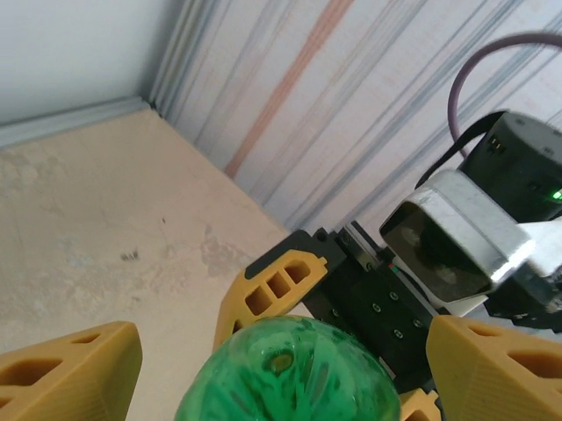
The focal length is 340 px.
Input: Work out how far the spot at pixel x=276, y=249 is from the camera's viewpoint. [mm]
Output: 163 mm
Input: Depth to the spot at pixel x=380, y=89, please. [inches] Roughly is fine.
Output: 26 in
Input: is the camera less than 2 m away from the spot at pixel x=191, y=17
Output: Yes
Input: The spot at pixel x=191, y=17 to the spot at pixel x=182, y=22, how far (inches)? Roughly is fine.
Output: 1 in
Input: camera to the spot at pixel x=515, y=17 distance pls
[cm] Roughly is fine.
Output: 52 cm
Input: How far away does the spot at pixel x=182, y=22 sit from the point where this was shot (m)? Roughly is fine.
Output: 0.74 m
